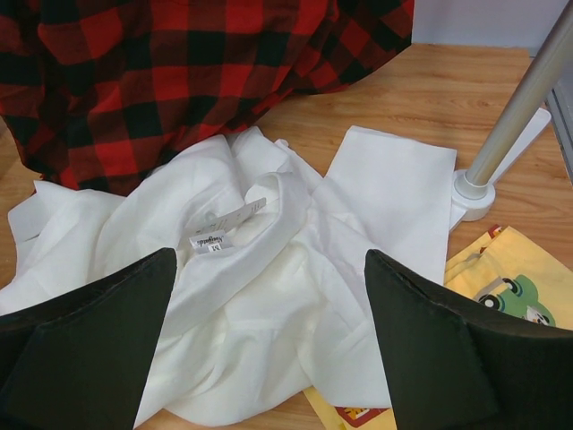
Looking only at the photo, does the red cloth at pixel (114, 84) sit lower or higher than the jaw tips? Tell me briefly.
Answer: The red cloth at pixel (114, 84) is higher in the photo.
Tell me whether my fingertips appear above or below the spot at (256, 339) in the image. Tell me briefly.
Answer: In the image, the fingertips are above the spot at (256, 339).
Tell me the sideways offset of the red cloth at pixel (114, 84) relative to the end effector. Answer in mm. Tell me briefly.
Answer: Roughly 178 mm to the left.
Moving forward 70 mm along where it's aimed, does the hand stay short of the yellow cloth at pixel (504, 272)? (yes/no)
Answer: Yes
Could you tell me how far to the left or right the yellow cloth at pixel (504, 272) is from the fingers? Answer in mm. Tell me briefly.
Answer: It comes to 235 mm to the right.
